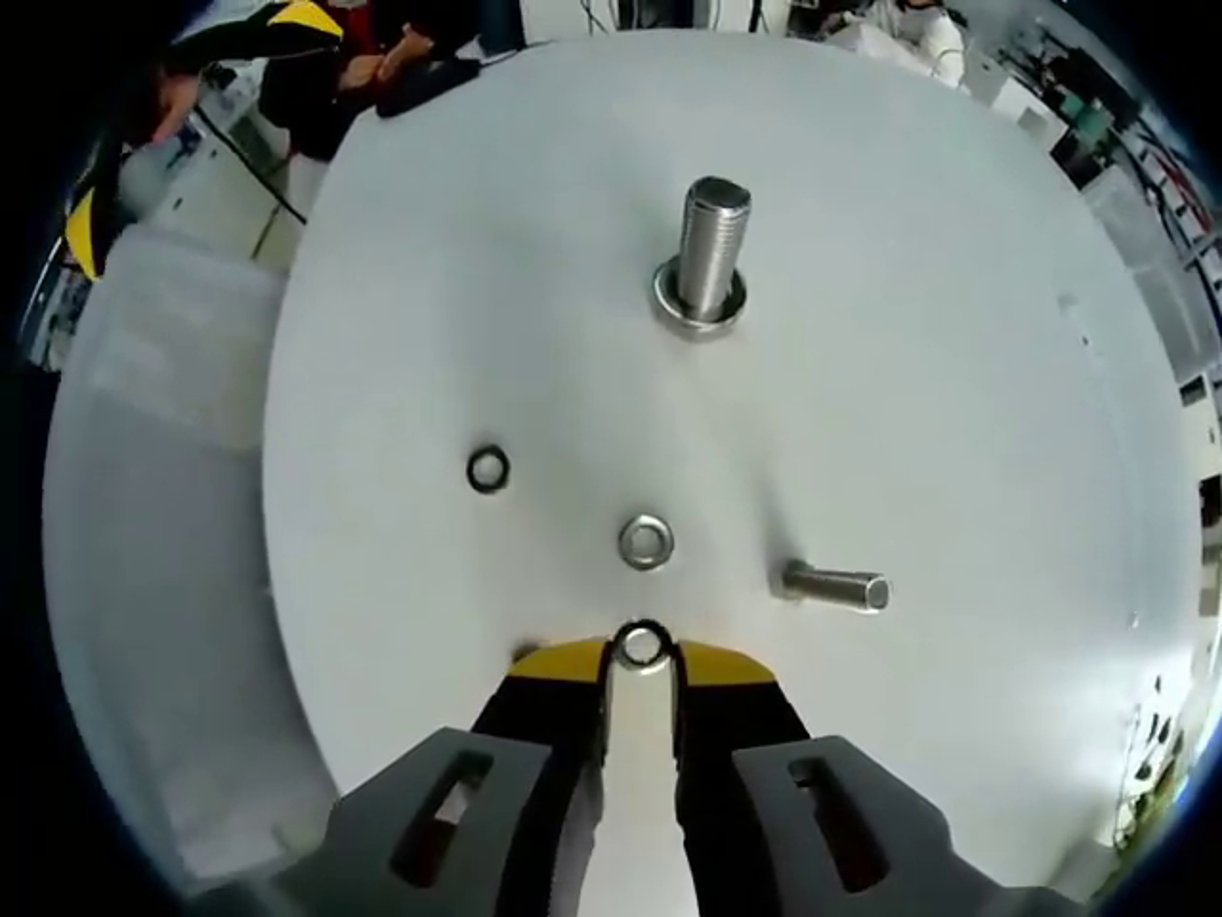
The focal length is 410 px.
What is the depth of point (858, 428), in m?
0.14
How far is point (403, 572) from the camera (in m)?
0.14
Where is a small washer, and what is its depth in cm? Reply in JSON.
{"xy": [646, 539], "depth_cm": 14.0}
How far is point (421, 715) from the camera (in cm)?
12.8
